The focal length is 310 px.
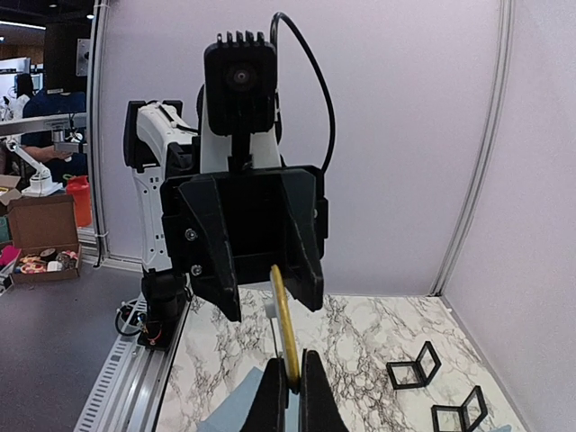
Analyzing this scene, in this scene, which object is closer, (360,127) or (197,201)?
(197,201)

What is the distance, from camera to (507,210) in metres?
0.637

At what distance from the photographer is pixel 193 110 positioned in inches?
27.06

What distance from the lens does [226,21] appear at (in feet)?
2.008

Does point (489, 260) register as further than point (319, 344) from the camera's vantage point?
Yes

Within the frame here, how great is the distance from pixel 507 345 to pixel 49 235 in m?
1.227

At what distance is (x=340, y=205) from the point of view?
792mm

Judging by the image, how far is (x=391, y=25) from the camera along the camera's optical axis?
24.64 inches

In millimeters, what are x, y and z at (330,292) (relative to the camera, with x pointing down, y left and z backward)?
(230, -148, -890)

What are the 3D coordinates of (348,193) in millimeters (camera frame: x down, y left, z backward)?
(-52, -174, -780)

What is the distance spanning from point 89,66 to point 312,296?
799 mm

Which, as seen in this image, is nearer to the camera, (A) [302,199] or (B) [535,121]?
(A) [302,199]

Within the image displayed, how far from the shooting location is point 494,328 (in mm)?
609

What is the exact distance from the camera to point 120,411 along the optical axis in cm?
39.6

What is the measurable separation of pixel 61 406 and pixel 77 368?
0.091 metres

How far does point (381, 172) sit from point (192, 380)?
0.644m

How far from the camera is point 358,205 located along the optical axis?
2.602 feet
